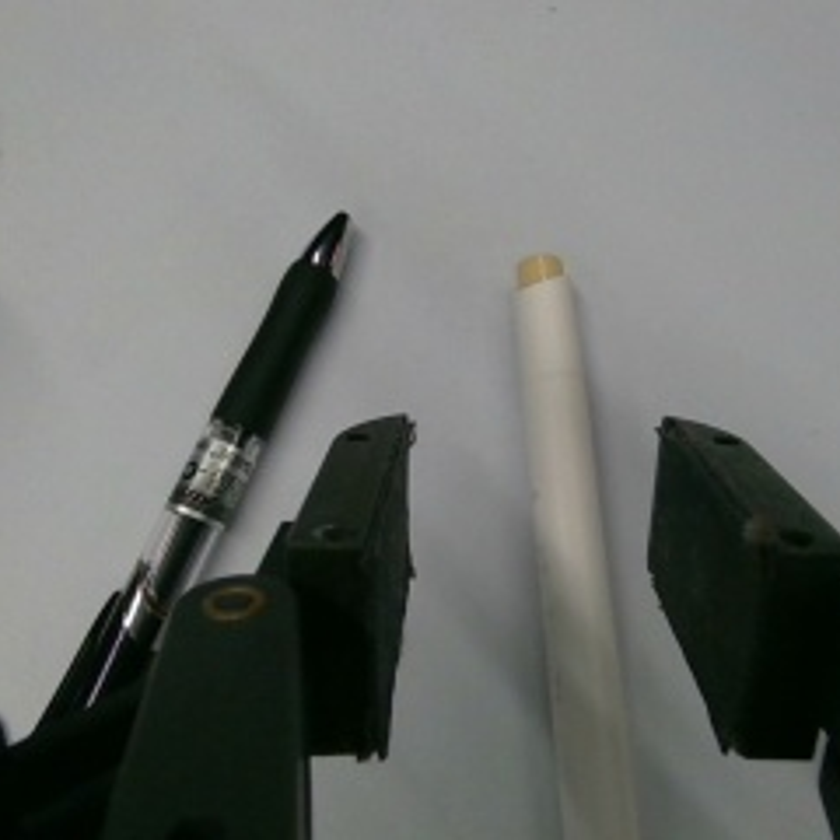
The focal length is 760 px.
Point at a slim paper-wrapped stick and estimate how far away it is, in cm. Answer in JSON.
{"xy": [589, 719], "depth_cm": 12.9}
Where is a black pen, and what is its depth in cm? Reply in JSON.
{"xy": [173, 568], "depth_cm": 13.9}
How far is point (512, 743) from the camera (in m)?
0.138
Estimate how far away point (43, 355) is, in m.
0.164
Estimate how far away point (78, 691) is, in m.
0.119
